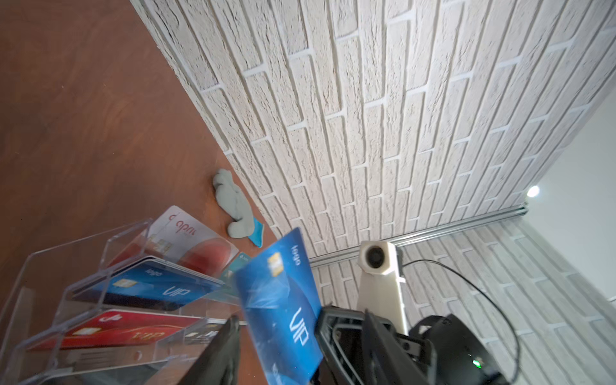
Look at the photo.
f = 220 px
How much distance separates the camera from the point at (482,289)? About 74.4 cm.
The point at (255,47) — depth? About 40.1 cm.
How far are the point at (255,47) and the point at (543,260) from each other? About 108.9 cm.
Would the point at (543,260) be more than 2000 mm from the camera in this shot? No.
